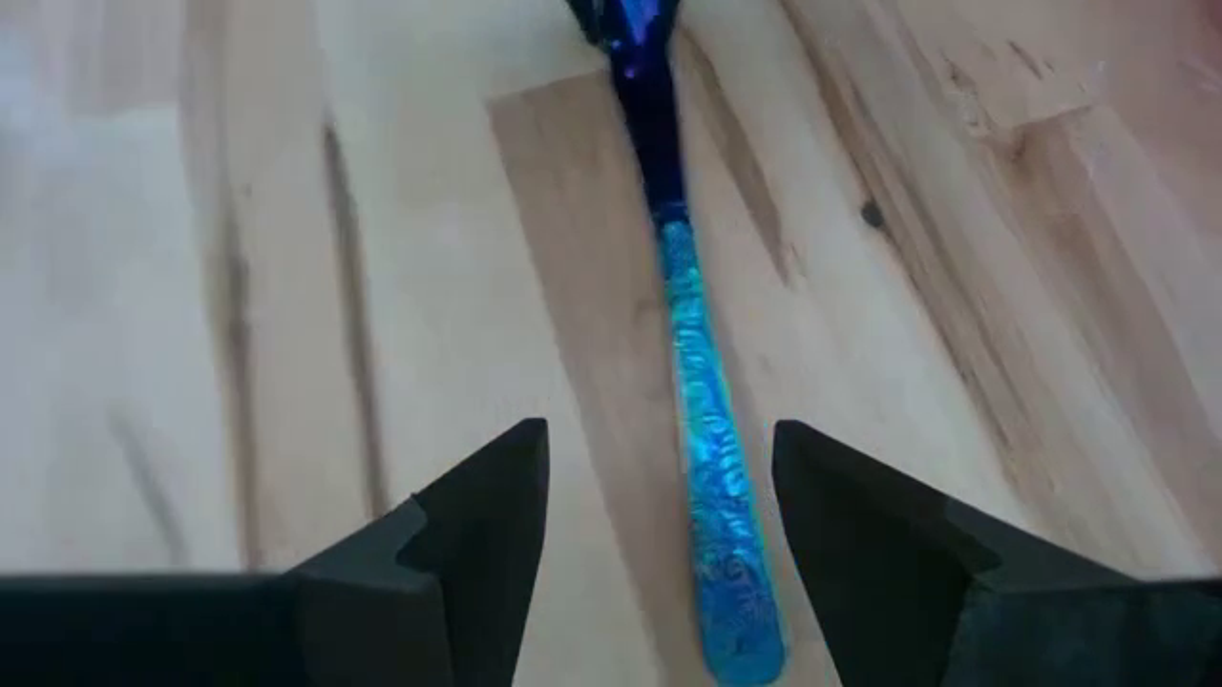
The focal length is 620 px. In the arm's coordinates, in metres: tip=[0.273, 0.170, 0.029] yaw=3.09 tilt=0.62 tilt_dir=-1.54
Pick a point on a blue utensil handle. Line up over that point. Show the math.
Blue utensil handle: pixel (711, 479)
Where the gripper would land: (660, 463)
Gap right in the image ≈ 0.012 m
Gap up in the image ≈ -0.004 m
Image right, in the arm's axes = (cos(yaw), sin(yaw)) = (cos(3.09), sin(3.09)) = (-0.999, 0.052)
Image up, in the arm's axes = (-sin(yaw), cos(yaw)) = (-0.052, -0.999)
Move = gap right × image right + gap up × image up = 0.012 × (-0.999, 0.052) + (-0.004) × (-0.052, -0.999) = (-0.012, 0.005) m
Goal = tip + move = (0.273, 0.170) + (-0.012, 0.005) = (0.261, 0.175) m
Distance to move = √((-0.012)² + 0.005²) = 0.013 m
Lined up already (within 0.02 m)? 0.013 < 0.02, so yes
